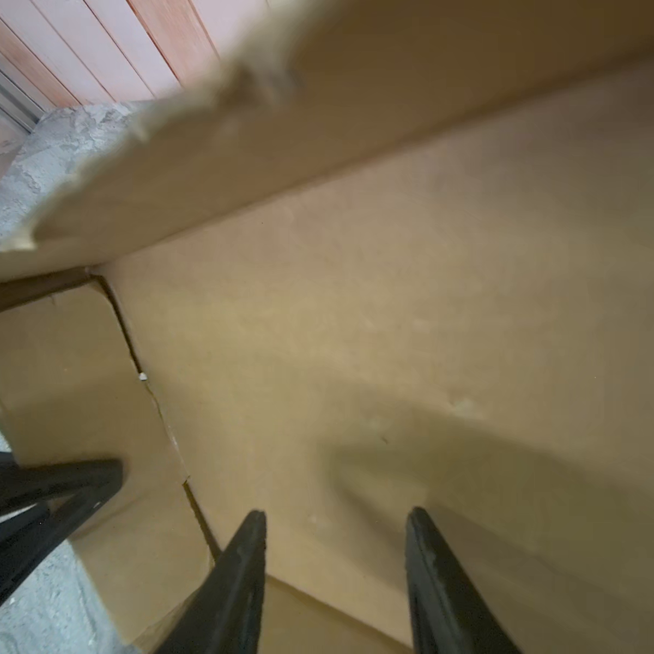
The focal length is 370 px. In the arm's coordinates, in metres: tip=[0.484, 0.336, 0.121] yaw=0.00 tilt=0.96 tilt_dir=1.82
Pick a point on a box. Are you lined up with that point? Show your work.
Box: at (477, 266)
Spot straight below the gripper: (361, 523)
Error right in the image ~ 0.042 m
Error up in the image ~ 0.043 m
Image right, in the arm's axes = (cos(yaw), sin(yaw)) = (cos(0.00), sin(0.00)) = (1.000, 0.000)
Image up, in the arm's axes = (-sin(yaw), cos(yaw)) = (0.000, 1.000)
Move = error right * image right + error up * image up = 0.042 * (1.000, 0.000) + 0.043 * (0.000, 1.000) = (0.042, 0.043) m
New position = tip + move = (0.484, 0.336) + (0.042, 0.043) = (0.526, 0.379) m
Distance to move = sqrt(0.042**2 + 0.043**2) = 0.060 m
Lined up (within 0.02 m)? 0.060 >= 0.02, so no
